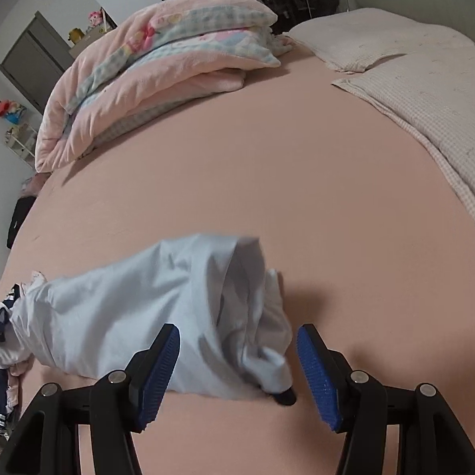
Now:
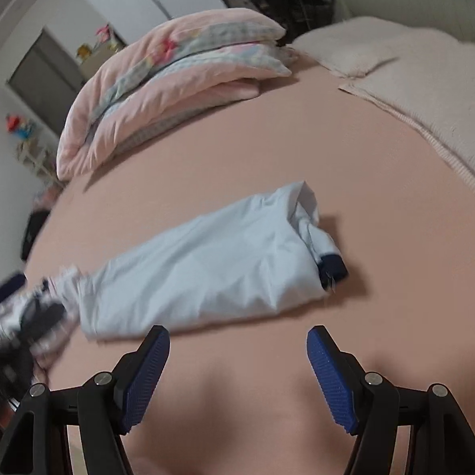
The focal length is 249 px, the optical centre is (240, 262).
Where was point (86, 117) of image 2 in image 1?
[63, 109]
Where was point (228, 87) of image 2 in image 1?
[210, 78]
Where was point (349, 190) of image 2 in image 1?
[328, 219]
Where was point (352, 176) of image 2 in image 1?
[335, 200]
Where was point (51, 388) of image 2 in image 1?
[25, 397]
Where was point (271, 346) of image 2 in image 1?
[216, 406]
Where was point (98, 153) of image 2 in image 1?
[75, 147]
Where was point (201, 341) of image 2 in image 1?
hidden
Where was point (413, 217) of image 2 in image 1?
[404, 266]
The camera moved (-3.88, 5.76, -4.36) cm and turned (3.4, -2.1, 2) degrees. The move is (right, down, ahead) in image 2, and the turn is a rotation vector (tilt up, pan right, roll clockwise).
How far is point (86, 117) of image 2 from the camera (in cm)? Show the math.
Match in image 1: (63, 109)
Lens distortion: too large to triangulate
Depth ≈ 63.9 cm
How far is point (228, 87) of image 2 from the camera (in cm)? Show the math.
Match in image 1: (210, 78)
Lens distortion: too large to triangulate
Depth ≈ 55.7 cm
